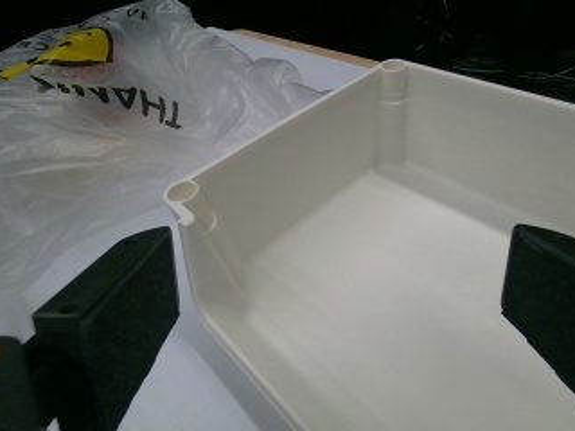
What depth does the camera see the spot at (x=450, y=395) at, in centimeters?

18.7 centimeters

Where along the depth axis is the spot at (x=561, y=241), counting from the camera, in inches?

3.2 inches

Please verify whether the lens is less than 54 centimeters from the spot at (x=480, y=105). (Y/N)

Y

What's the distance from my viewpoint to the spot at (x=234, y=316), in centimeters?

22.9 centimeters

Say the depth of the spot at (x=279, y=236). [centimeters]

27.4 centimeters

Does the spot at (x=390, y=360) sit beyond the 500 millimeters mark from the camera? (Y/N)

N

